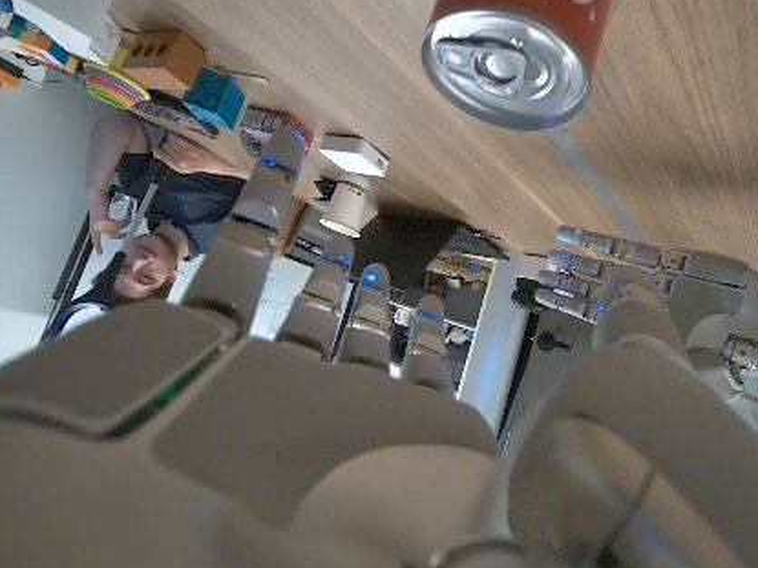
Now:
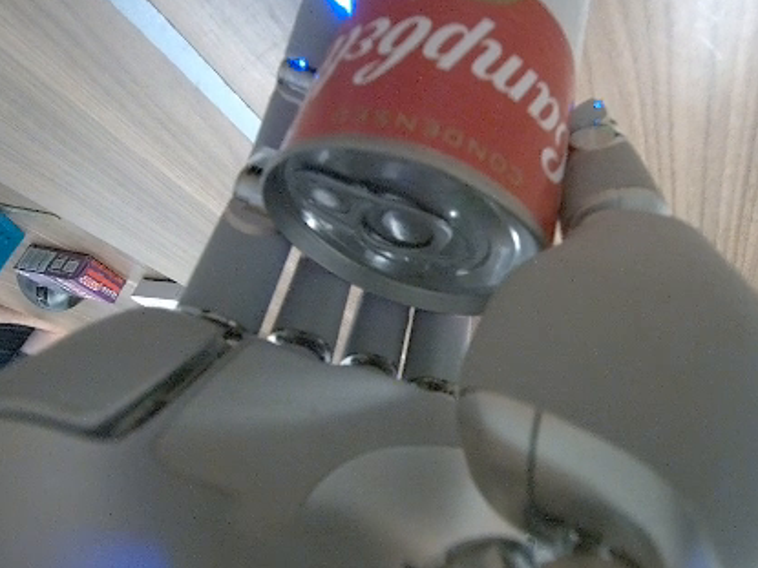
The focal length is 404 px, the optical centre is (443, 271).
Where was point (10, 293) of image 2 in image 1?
[231, 150]
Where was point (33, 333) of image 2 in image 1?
[246, 184]
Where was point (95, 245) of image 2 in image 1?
[293, 105]
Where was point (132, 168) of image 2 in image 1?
[333, 26]
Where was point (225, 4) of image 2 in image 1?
out of view
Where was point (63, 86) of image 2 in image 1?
out of view
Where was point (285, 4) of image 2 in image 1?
out of view
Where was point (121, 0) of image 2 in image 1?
out of view
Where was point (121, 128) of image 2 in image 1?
out of view
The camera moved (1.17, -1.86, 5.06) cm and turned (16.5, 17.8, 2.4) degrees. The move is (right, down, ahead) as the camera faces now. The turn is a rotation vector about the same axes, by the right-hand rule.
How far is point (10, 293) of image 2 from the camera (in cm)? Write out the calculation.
Same point in image 1: (231, 150)
Lens distortion: small, but non-square pixels can throw off triangulation
Depth by eye ≈ 72.1 cm
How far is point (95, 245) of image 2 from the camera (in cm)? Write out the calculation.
Same point in image 1: (293, 105)
Lens distortion: small, but non-square pixels can throw off triangulation
Depth by eye ≈ 48.7 cm
